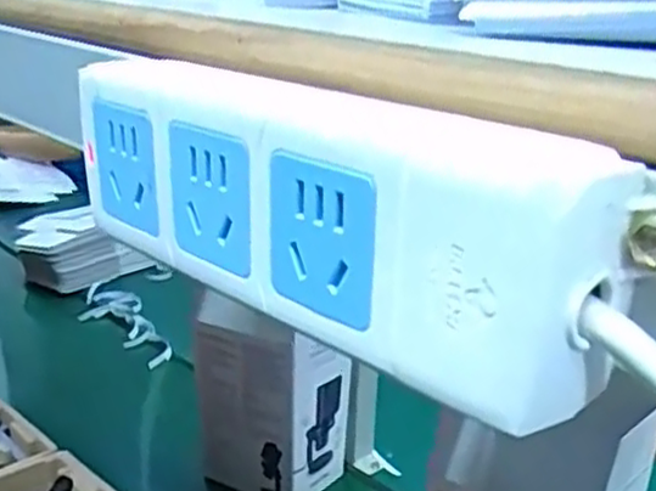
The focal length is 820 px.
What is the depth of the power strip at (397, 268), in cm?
19.7
